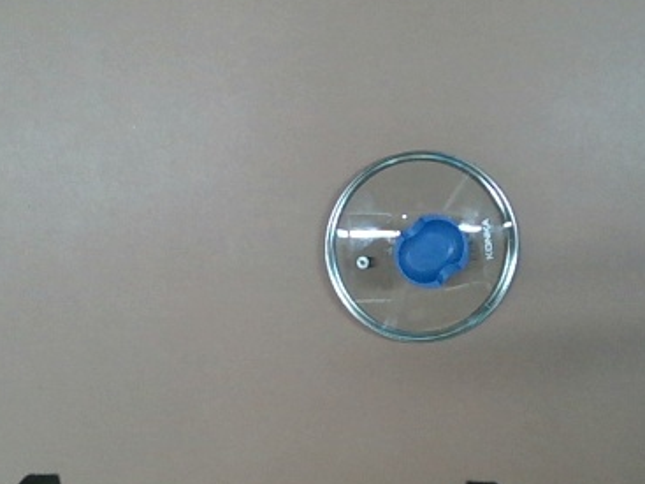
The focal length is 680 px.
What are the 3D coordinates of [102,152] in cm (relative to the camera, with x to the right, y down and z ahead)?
(-20.0, -8.1, 61.7)

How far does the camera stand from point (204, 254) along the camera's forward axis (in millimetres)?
621

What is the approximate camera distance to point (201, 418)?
628 mm

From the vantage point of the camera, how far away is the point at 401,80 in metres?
0.614

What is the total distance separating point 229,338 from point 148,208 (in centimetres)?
14.0

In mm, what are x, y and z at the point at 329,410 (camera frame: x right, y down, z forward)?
(6, 157, 628)

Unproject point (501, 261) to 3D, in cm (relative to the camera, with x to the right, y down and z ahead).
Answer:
(16.2, 1.8, 62.0)

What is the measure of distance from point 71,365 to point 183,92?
27.3 cm

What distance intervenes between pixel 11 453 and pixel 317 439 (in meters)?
0.291

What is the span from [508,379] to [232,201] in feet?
0.986

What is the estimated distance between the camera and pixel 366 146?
61.7cm

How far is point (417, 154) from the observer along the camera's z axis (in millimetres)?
613

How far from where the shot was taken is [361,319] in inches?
24.41

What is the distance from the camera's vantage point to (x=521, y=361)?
625 millimetres

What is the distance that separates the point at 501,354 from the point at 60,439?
0.420 meters

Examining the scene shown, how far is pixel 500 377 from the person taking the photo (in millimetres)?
626

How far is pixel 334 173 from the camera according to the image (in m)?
0.618

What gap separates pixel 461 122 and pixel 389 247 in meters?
0.129
